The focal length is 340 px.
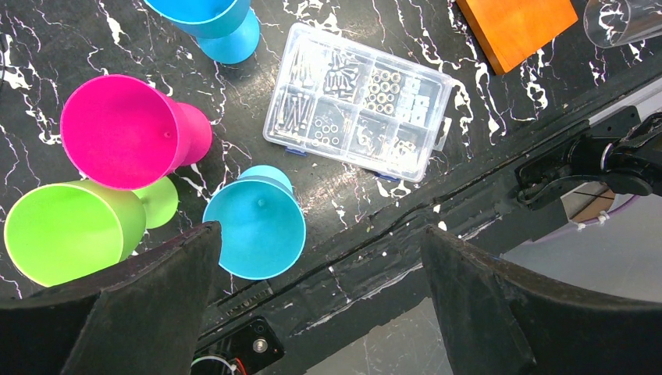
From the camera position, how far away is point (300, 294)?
469mm

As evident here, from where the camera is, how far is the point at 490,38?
42.2 centimetres

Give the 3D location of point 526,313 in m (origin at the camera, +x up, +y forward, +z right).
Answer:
(-0.027, 0.073, 0.044)

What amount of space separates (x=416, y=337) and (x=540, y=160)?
1.026 ft

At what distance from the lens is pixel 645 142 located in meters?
0.365

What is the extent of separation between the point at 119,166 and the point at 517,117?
19.07 inches

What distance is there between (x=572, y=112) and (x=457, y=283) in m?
0.502

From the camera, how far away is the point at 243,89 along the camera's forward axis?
0.410m

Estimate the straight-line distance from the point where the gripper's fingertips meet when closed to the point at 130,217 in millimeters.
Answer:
206

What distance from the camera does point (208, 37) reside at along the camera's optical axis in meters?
0.289

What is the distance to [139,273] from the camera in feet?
0.291

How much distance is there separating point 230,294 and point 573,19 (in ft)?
1.891

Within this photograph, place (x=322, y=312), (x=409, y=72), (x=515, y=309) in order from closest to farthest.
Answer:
1. (x=515, y=309)
2. (x=409, y=72)
3. (x=322, y=312)

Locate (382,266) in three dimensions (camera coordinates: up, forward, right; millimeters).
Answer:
(-107, 477, 82)

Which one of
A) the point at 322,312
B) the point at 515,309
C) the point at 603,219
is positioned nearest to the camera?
the point at 515,309

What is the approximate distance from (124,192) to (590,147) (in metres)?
0.547

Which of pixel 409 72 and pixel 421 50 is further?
pixel 421 50

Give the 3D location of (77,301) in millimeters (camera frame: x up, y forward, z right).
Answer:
(-22, 65, -48)

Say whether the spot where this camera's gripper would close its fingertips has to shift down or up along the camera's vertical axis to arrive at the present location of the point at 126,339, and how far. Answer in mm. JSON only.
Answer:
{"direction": "down", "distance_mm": 18}

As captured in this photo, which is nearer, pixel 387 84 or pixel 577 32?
pixel 387 84

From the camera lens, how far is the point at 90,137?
0.266 m

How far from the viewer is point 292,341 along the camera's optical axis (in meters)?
0.473

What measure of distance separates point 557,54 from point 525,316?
52.1 centimetres

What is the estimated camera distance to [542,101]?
46.7 cm

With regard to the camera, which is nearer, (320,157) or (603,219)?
(320,157)

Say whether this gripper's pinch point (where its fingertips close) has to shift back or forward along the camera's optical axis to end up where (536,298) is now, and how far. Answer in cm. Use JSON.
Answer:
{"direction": "back", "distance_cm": 7.9}

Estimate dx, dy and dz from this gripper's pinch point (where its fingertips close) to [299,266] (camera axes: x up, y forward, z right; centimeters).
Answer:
(-8.5, 31.4, -3.3)
